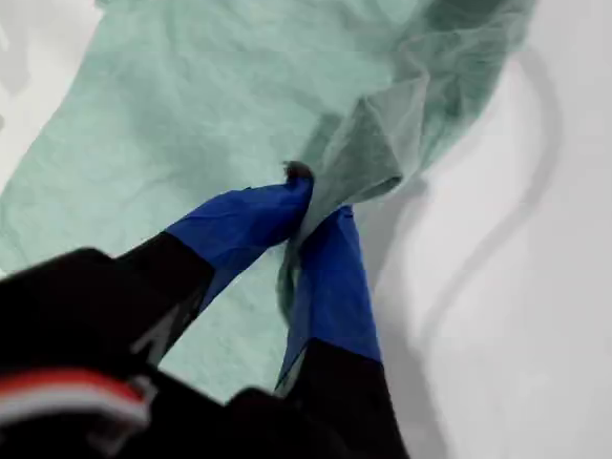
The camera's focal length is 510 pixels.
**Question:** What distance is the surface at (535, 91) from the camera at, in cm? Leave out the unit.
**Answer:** 23.1

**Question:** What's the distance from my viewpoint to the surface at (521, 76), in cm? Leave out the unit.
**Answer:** 23.2

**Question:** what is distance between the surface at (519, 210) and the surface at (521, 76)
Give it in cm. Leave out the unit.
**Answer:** 6.1

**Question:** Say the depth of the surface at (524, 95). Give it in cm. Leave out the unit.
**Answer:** 23.3

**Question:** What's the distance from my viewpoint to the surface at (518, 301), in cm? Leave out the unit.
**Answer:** 24.5

